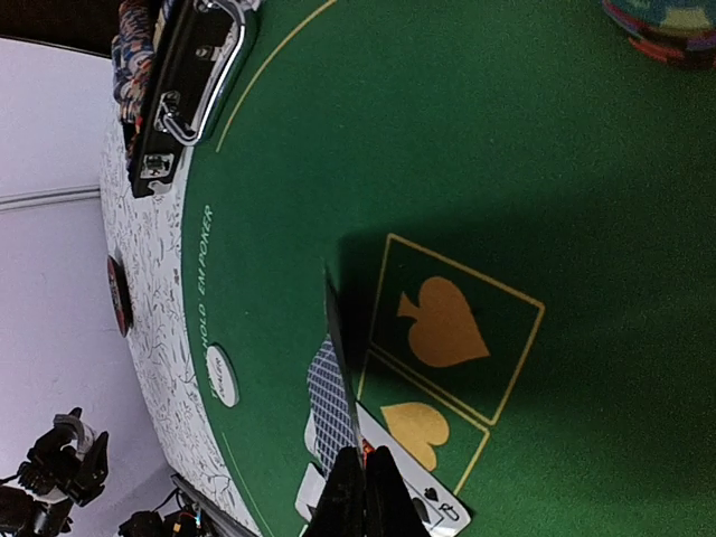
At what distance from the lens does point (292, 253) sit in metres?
0.167

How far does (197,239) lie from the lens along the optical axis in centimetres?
25.5

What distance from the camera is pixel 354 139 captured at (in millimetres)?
128

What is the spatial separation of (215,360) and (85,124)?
2.157ft

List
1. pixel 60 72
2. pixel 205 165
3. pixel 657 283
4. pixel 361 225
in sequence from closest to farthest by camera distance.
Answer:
pixel 657 283 < pixel 361 225 < pixel 205 165 < pixel 60 72

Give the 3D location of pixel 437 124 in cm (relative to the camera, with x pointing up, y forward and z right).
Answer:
(4.1, 10.3, 2.2)

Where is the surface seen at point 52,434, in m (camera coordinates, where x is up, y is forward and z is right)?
(-0.208, 0.333, -0.382)

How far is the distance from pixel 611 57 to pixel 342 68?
0.300ft

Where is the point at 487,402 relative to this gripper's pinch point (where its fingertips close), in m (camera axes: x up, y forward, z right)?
(0.012, 0.012, 0.037)

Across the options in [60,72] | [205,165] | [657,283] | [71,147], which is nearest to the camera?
[657,283]

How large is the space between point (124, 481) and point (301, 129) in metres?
0.922

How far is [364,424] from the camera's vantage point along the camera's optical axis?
5.90 inches

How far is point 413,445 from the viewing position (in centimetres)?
13.1

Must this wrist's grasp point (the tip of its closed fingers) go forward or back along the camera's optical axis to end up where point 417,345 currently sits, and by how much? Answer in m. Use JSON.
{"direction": "forward", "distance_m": 0.029}

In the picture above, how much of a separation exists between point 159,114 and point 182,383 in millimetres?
291

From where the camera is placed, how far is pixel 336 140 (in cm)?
13.5

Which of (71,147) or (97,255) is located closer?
(71,147)

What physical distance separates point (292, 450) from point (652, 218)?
0.686 feet

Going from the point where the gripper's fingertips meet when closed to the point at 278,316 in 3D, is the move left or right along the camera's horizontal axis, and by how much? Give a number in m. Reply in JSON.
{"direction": "left", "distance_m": 0.042}

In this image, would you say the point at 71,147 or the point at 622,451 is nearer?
the point at 622,451

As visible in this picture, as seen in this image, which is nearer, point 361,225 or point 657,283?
point 657,283

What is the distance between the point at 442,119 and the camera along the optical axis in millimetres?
101

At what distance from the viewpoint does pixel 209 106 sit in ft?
0.632

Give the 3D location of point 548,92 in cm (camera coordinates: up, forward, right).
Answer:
(4.2, 7.8, 4.5)

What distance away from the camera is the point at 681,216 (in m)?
0.061

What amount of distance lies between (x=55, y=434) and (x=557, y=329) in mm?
529

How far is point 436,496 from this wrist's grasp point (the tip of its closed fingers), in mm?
55
